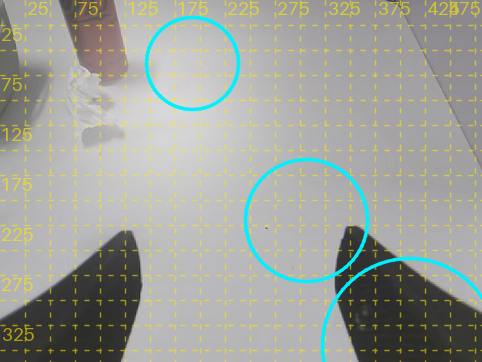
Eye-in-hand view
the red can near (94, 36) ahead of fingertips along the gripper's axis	35.8cm
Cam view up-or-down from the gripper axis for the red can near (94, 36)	up
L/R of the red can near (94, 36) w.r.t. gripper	left
